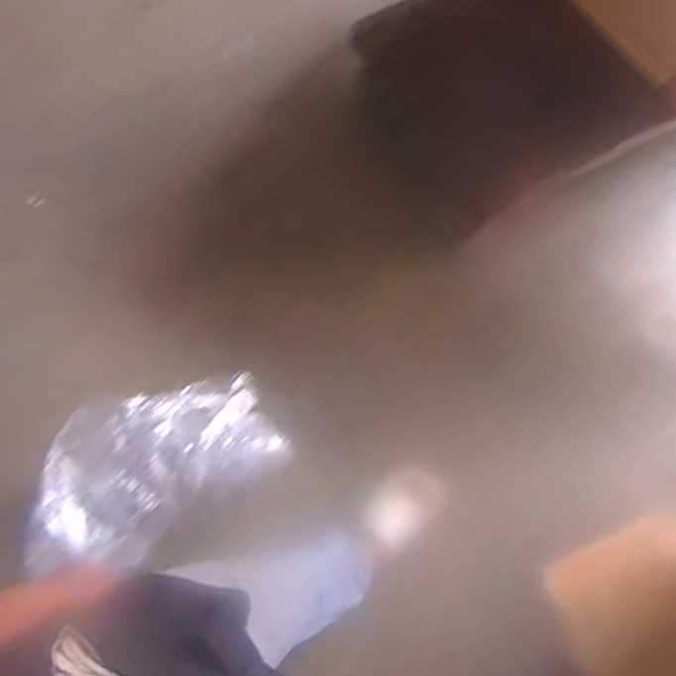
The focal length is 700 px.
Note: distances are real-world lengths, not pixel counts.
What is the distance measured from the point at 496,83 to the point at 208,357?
986 mm

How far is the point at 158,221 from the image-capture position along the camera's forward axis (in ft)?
5.927

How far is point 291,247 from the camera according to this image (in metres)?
1.777

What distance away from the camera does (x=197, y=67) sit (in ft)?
7.671

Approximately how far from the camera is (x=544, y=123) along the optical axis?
1.700m

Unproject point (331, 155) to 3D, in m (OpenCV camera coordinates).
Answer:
(-0.017, -0.475, 1.825)

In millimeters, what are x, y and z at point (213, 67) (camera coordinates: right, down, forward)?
(-413, -896, 2331)

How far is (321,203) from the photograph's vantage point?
180.7cm

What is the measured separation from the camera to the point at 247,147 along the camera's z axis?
1.853 m

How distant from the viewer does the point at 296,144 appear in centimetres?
183.8

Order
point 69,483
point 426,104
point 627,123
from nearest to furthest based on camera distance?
point 69,483 → point 627,123 → point 426,104

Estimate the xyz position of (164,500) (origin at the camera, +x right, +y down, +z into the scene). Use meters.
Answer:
(-0.378, 0.352, 1.525)

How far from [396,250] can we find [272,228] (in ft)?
1.060

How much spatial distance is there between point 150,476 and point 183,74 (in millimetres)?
1441

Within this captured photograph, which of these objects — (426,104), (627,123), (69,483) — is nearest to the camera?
(69,483)

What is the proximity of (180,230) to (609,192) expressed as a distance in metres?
1.081

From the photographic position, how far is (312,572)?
1037 millimetres

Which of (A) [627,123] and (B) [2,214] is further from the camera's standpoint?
(B) [2,214]

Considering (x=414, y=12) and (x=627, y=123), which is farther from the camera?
(x=414, y=12)

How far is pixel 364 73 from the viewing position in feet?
6.060

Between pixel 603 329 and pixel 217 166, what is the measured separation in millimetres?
1060

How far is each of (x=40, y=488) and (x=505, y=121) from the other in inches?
53.74

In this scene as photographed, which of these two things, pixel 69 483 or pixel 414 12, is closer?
pixel 69 483
